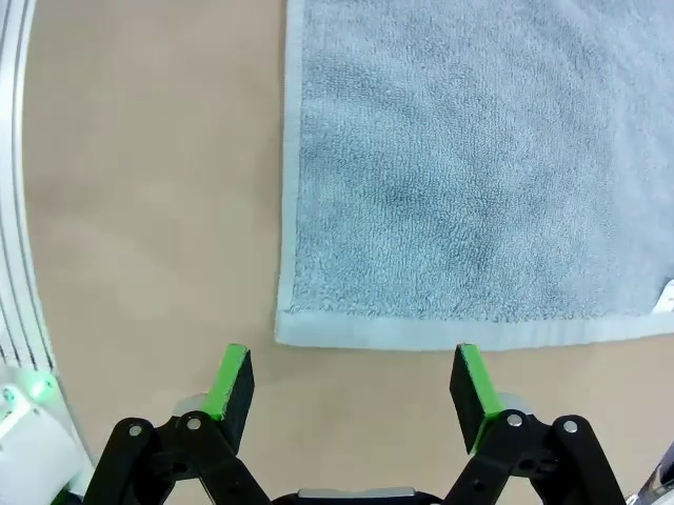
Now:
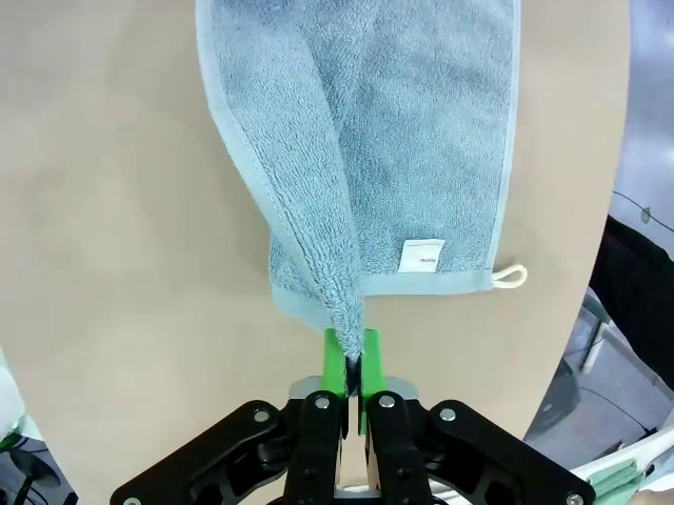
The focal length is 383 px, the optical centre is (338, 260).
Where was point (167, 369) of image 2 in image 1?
[367, 447]
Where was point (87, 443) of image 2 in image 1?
out of view
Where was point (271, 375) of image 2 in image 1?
hidden
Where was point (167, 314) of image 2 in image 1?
[394, 376]
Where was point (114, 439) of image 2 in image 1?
out of view
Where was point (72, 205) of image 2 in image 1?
[257, 210]
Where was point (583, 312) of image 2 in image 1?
hidden
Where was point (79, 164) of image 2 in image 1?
[281, 142]
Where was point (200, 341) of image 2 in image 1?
[428, 407]
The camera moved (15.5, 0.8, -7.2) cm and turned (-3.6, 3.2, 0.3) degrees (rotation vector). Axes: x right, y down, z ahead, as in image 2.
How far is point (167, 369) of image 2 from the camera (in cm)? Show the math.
Same point in image 1: (367, 447)
Lens distortion: too large to triangulate
Depth ≈ 30.2 cm
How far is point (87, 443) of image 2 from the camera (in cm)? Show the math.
Same point in image 1: out of view, so can't triangulate
Depth ≈ 32.8 cm
